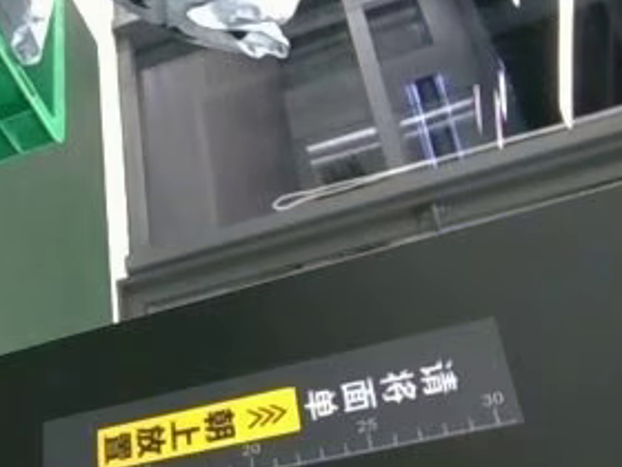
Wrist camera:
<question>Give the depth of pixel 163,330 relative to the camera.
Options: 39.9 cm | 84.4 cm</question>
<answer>39.9 cm</answer>
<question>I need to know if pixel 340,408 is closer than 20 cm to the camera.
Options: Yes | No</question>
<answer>No</answer>
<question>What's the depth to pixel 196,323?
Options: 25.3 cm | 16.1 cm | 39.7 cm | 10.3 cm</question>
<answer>39.7 cm</answer>
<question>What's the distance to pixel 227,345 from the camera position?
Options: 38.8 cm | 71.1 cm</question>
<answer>38.8 cm</answer>
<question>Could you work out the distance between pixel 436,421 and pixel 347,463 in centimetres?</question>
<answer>3.4 cm.</answer>
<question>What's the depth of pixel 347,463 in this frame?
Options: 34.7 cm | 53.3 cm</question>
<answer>34.7 cm</answer>
